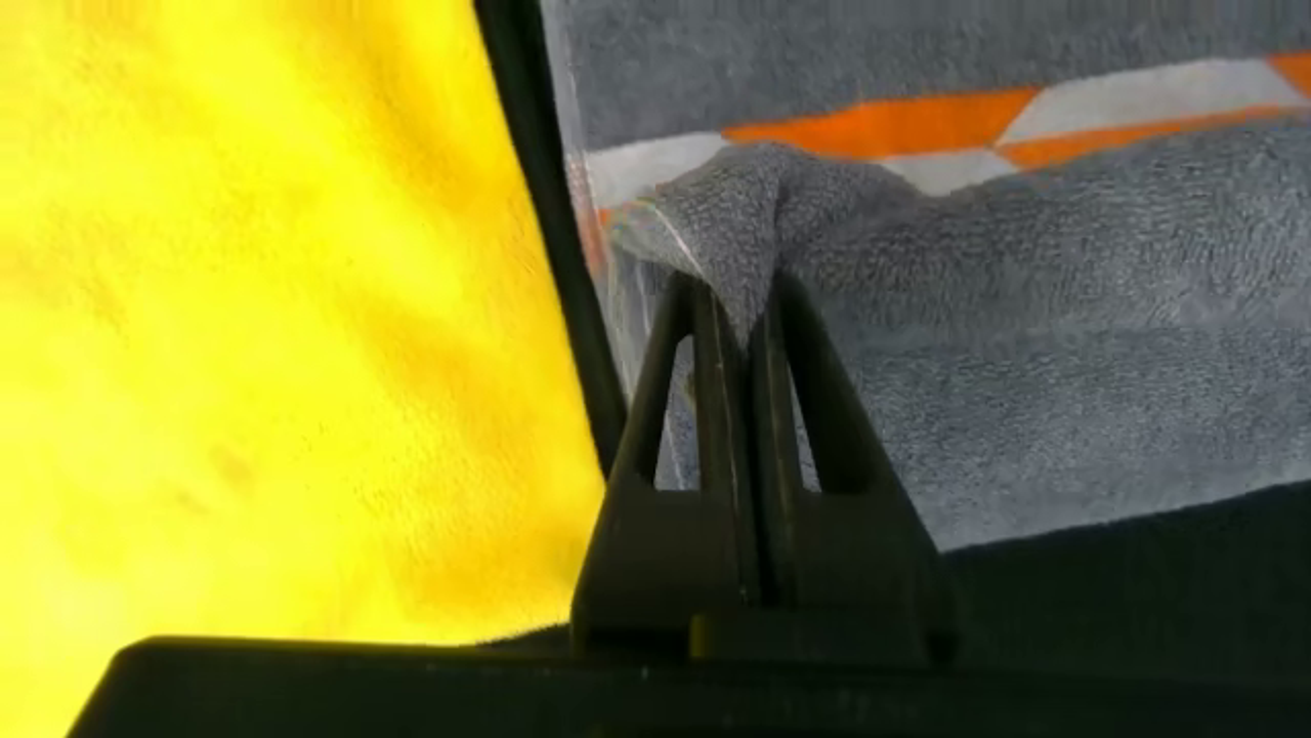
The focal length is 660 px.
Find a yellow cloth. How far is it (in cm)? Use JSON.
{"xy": [298, 462], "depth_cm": 16.5}
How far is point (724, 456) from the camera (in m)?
0.095
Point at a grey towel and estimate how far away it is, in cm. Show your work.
Position in the image: (1068, 306)
Edge pixels: (956, 193), (975, 543)
Size in pixels = √((975 - 956)² + (543 - 193)²) = 351 px
True size ≈ 9.7 cm
Distance = focal length × true size / size in pixels = 660 × 9.7 / 351 = 18.2 cm
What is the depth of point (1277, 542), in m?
0.199
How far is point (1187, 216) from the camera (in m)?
0.164
